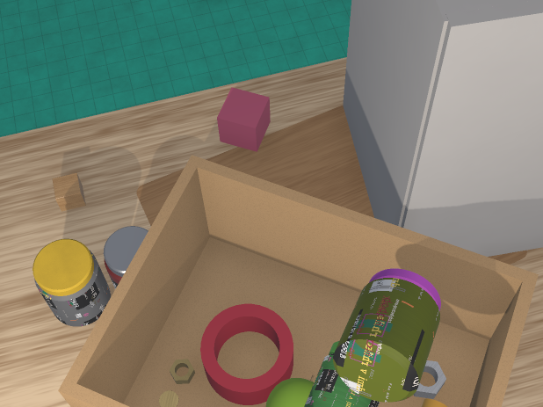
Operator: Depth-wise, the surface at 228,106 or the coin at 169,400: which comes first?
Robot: the coin at 169,400
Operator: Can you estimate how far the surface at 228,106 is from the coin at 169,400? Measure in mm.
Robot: 400 millimetres
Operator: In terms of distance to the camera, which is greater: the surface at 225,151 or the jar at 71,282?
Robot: the surface at 225,151
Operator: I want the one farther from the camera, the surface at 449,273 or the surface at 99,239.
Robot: the surface at 99,239
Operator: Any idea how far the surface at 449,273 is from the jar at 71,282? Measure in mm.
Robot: 425 millimetres
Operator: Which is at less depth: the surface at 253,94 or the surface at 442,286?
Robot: the surface at 442,286
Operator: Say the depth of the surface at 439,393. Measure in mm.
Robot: 950 millimetres
